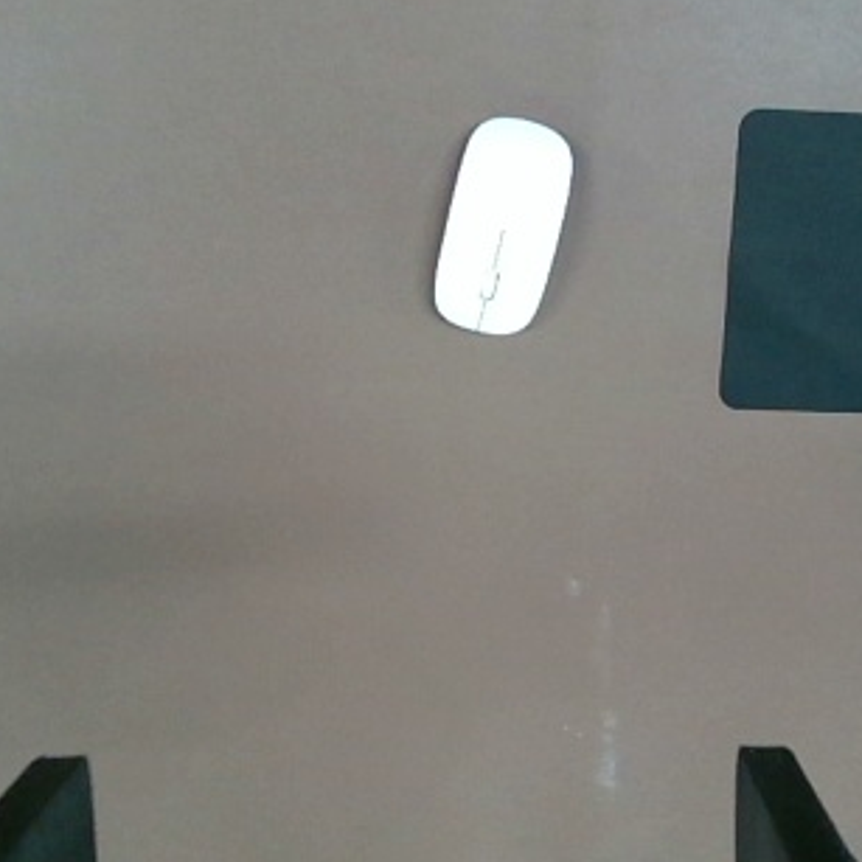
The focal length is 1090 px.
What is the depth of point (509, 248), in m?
0.567
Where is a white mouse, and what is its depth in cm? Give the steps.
Position in the image: (515, 178)
Endpoints: (479, 332), (527, 122)
Span in pixels = sqrt((527 - 479)^2 + (332 - 122)^2) = 215 px
Real span: about 11.2 cm
Depth = focal length * real span / span in pixels = 1090 * 11.2 / 215 = 56.8 cm
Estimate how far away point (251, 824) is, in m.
0.638
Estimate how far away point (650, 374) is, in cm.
59.8
